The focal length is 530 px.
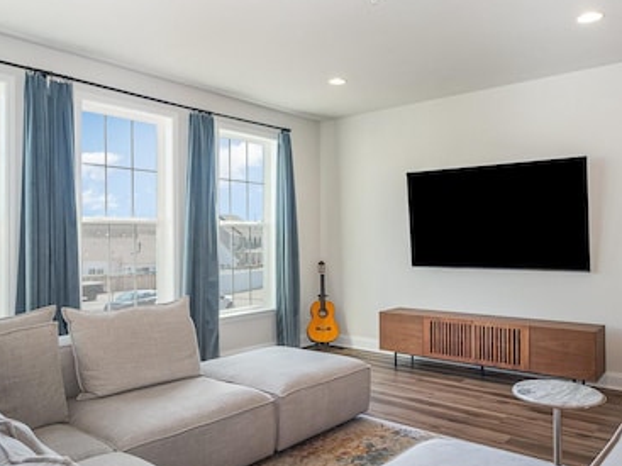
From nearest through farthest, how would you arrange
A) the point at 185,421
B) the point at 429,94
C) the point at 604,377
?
the point at 185,421
the point at 604,377
the point at 429,94

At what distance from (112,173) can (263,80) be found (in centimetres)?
147

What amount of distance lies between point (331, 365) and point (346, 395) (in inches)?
8.1

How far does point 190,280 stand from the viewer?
4603 millimetres

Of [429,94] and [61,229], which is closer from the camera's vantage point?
[61,229]

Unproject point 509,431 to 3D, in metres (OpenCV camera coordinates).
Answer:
(1.24, 1.24, 3.18)

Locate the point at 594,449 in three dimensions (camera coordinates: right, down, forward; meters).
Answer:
(1.61, 1.24, 2.88)

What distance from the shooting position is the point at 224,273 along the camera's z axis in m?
5.23

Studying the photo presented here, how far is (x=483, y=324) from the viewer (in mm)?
4358

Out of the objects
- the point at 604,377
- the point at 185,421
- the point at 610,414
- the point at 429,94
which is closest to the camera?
the point at 185,421

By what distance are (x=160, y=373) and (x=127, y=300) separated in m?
1.80

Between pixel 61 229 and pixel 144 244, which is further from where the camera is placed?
pixel 144 244

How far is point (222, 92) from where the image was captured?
4.97 metres

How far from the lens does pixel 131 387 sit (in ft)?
8.75

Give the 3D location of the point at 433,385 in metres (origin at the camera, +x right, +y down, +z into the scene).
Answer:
(1.00, 1.25, 4.21)

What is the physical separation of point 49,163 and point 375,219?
3144 mm

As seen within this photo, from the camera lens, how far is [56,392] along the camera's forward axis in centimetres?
235

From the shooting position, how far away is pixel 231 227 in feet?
17.4

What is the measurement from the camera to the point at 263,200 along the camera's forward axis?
5.68m

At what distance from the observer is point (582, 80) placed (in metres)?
4.25

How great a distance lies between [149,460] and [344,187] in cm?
414

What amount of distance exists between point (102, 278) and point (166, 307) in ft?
4.95

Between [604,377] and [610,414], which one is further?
[604,377]
